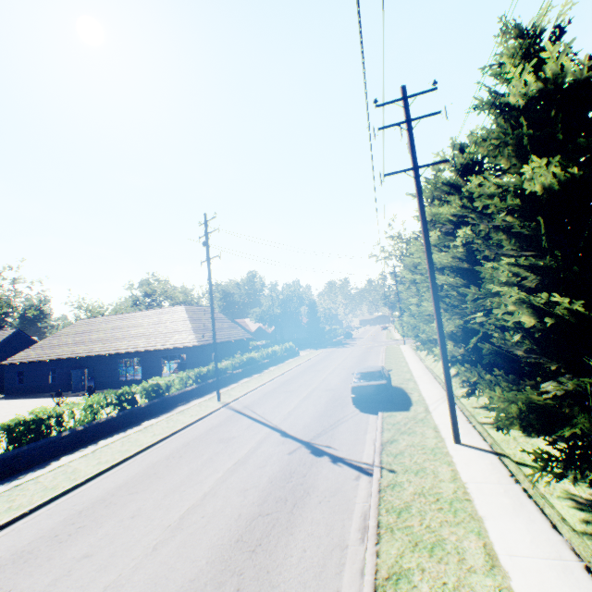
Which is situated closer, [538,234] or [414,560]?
[414,560]

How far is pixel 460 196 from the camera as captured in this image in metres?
11.6

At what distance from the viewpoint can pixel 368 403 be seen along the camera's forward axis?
14.8 metres

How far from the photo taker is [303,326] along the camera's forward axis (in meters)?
69.6

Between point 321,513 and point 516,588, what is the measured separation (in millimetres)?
3541

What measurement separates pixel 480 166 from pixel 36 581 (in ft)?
56.6

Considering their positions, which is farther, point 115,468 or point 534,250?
point 115,468

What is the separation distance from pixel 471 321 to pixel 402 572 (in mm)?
8742

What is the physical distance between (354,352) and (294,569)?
34.4 metres

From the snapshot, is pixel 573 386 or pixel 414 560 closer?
pixel 414 560

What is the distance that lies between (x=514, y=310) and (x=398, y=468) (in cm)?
501

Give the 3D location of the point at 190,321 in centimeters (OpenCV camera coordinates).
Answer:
(-1059, 254, 2959)

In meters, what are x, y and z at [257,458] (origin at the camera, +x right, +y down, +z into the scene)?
(-1.26, 5.34, 9.73)

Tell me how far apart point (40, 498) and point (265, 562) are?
24.3 ft

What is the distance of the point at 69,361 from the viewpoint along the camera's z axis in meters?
30.3

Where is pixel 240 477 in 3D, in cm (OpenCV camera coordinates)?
(-162, 525, 855)

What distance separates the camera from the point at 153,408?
16609mm

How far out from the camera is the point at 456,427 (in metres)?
9.09

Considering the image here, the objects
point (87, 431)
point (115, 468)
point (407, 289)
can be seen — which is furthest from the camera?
point (407, 289)

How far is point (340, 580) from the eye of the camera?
483 cm

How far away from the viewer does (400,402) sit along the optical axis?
13.9 meters

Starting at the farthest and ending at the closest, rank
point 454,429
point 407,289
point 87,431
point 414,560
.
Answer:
point 407,289 > point 87,431 > point 454,429 > point 414,560

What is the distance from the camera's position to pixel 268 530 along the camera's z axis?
619 centimetres
